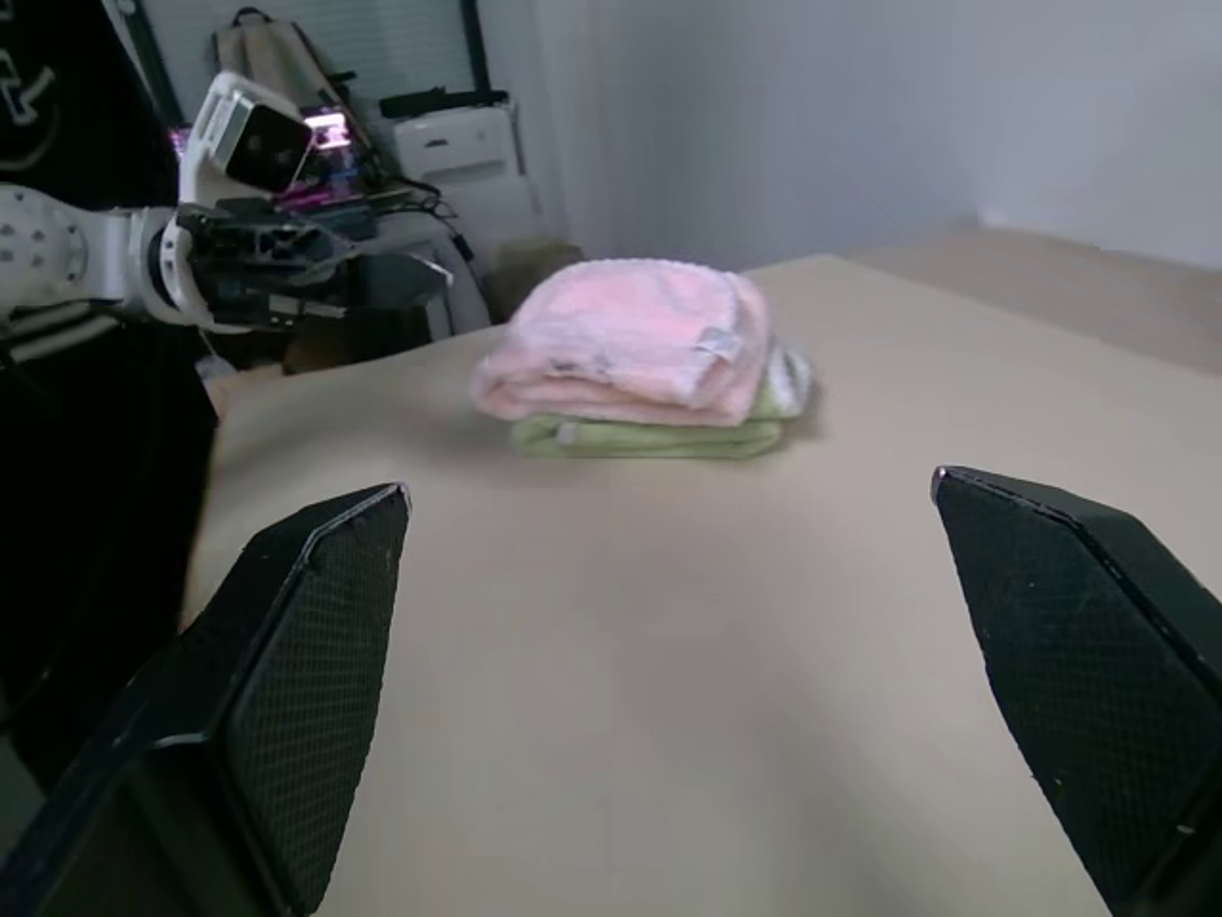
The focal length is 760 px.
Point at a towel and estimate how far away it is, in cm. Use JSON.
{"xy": [625, 342], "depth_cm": 43.6}
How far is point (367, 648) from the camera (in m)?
0.08
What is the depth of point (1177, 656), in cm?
6.0
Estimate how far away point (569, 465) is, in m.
0.46
